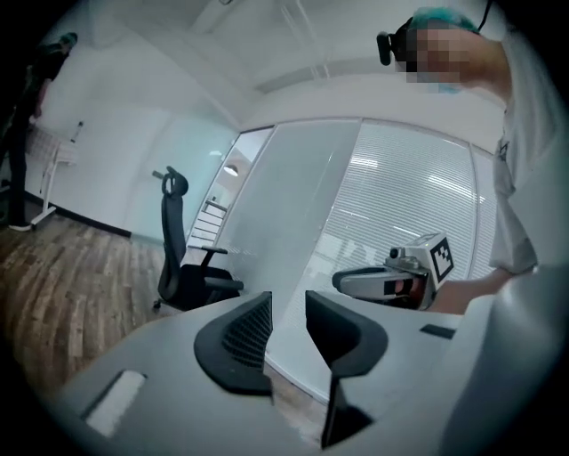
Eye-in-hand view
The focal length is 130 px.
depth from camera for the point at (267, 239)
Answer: 1.23 m
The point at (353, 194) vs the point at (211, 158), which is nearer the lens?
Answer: The point at (353, 194)
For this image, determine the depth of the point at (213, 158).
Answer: 2.04 m
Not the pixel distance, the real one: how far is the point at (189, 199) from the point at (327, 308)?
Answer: 2.55 m
